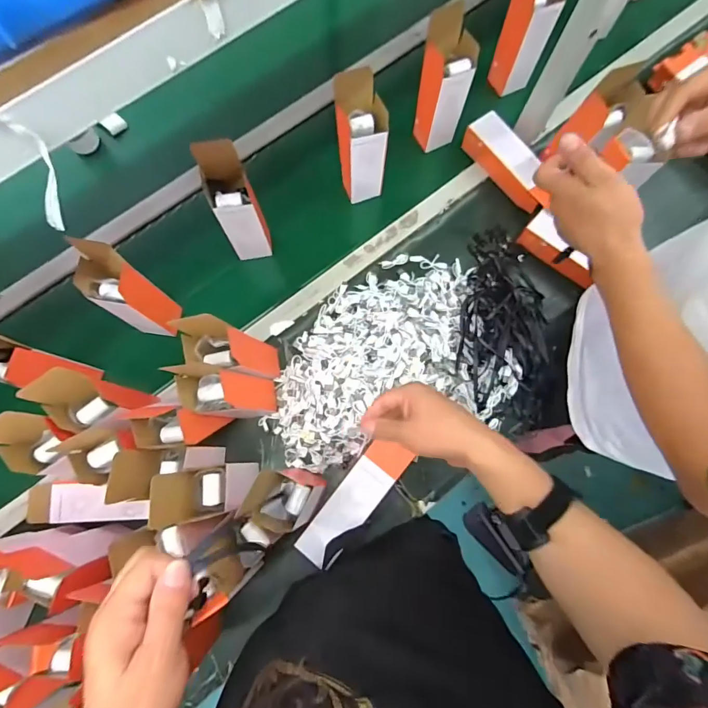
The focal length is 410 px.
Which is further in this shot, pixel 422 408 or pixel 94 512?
pixel 94 512

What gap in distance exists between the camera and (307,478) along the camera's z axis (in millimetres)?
694

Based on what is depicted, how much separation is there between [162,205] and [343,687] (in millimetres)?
830

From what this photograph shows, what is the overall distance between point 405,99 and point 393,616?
912 mm

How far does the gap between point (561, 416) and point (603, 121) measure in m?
0.47

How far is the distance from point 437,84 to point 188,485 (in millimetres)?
735

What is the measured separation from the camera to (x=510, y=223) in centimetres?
81.1

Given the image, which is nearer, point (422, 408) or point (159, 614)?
point (159, 614)

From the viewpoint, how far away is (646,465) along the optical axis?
22.22 inches

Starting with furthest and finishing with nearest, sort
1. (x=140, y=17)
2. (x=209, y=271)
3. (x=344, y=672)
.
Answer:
(x=209, y=271) → (x=344, y=672) → (x=140, y=17)

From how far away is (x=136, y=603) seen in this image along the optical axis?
0.913 feet

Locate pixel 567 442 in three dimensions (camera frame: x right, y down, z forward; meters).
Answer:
(0.355, 0.146, 0.686)

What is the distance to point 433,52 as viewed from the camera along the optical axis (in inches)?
26.59

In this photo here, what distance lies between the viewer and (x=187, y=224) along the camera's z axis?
0.82m

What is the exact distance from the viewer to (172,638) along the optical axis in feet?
0.90

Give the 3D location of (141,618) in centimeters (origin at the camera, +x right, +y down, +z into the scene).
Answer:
(-14.2, 17.7, 27.6)

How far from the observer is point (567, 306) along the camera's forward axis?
769 mm

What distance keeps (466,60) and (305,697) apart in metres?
0.85

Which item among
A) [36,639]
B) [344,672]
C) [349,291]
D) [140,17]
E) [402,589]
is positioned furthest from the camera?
[349,291]

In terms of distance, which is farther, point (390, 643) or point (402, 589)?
point (402, 589)

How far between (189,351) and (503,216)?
63.6 cm

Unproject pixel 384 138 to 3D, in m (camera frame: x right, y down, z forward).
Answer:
(0.050, -0.351, 0.671)

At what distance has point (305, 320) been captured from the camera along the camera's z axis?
0.77 meters
